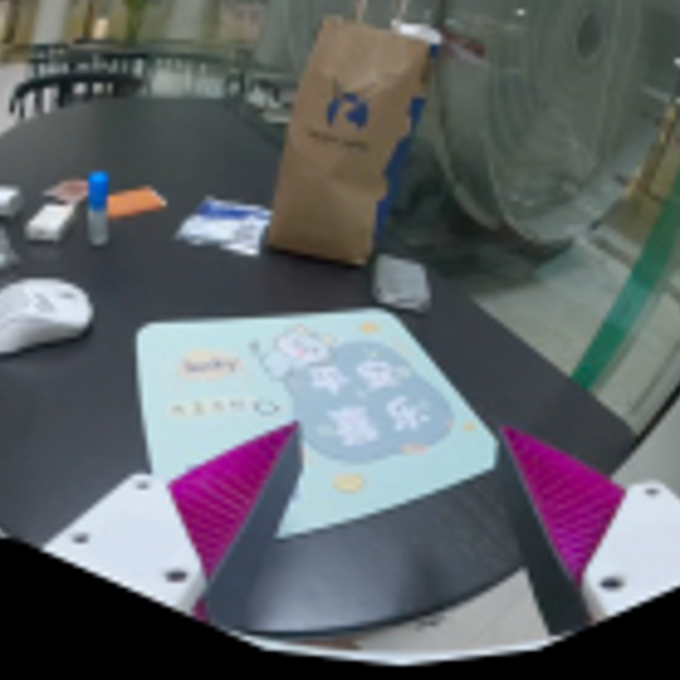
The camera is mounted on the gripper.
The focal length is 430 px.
[request] does the pale green mouse mat at 310,403 exceed 20 cm in distance from the camera
[reply] yes
[request] Compute the depth of the brown paper bag in camera coordinates. In cm, please. Digits only.
[reply] 43
[request] Find the depth of the spot at pixel 163,530. In cm, please. Digits only.
[reply] 9
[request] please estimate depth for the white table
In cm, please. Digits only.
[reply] no white table in this image
